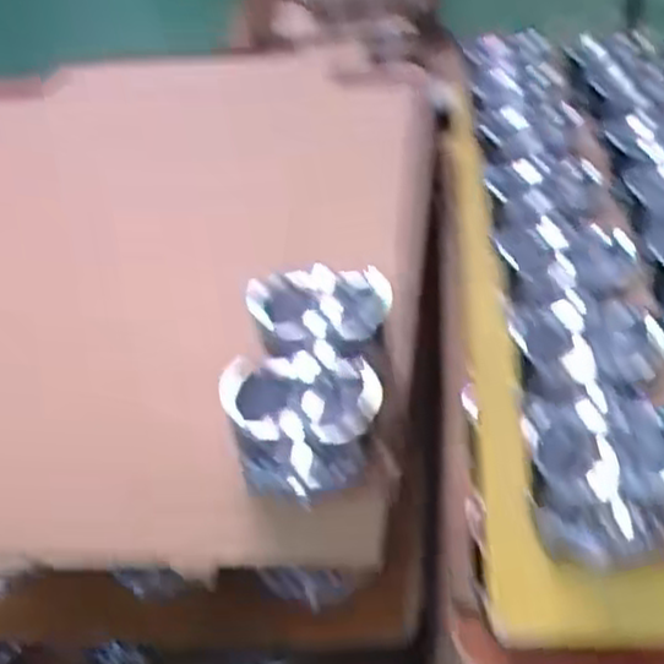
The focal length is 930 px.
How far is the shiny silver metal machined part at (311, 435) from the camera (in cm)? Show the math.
Edge pixels: (220, 403), (383, 403)
Physical size ≈ 9.3 cm
Apparent size = 383 − 220 = 163 px
Depth = focal length × physical size ÷ apparent size = 930 × 9.3 ÷ 163 = 53.1 cm
